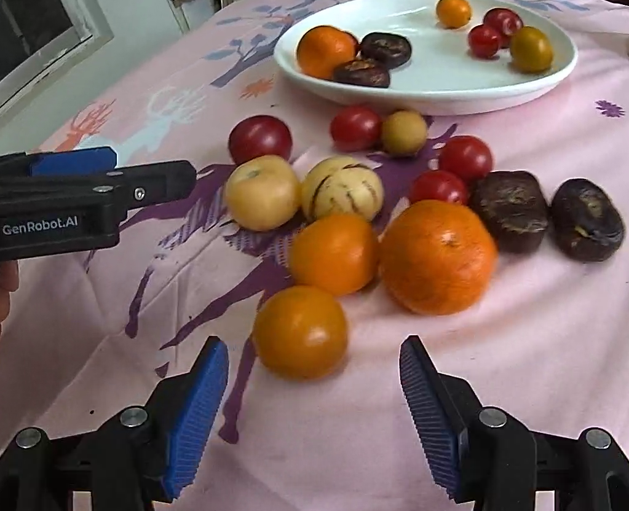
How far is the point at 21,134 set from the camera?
2.960 feet

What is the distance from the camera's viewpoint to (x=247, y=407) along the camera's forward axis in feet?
0.487

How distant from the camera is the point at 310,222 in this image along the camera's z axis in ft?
0.617

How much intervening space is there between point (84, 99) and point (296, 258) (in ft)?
4.278

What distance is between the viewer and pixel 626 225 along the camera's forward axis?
0.153 meters

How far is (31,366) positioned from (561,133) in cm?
37.7

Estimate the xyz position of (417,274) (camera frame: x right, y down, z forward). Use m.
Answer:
(0.038, 0.007, 0.137)

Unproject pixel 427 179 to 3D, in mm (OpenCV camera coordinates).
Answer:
(54, -36, 173)

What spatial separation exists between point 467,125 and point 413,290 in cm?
14.5

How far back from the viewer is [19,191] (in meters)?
0.096

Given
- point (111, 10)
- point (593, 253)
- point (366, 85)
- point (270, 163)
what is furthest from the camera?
point (111, 10)

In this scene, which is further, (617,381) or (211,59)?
(211,59)

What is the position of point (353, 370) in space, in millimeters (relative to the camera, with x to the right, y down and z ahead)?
(16, 47, 150)

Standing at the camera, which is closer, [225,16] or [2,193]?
[2,193]

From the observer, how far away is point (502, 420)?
0.238 feet

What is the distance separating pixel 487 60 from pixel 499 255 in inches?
7.98

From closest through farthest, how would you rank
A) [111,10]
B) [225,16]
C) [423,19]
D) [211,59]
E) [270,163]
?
1. [270,163]
2. [423,19]
3. [211,59]
4. [225,16]
5. [111,10]

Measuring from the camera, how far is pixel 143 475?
2.44 inches

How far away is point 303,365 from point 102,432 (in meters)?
0.078

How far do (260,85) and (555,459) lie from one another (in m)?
0.339

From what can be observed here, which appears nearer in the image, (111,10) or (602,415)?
(602,415)

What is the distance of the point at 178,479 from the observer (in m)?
0.068

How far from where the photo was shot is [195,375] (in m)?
0.097
